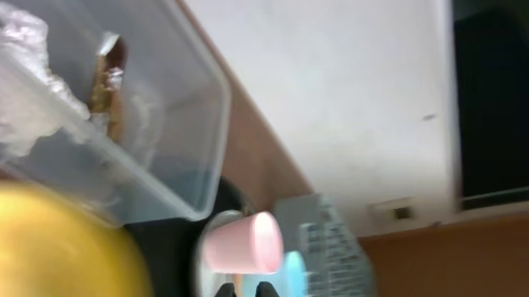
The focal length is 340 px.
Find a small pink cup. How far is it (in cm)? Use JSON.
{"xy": [243, 245], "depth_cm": 39.3}
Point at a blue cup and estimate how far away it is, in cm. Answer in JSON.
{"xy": [286, 279], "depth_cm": 45.4}
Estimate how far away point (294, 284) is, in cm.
50.6
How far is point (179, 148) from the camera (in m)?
0.366
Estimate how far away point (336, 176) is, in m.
0.949
